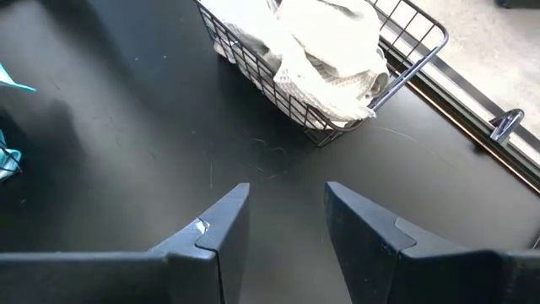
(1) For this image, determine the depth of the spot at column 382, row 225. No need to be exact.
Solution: about 72 mm
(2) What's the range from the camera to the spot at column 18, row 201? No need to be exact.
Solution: about 350 mm
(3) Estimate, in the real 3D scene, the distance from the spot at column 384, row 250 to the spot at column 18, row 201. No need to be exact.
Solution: about 452 mm
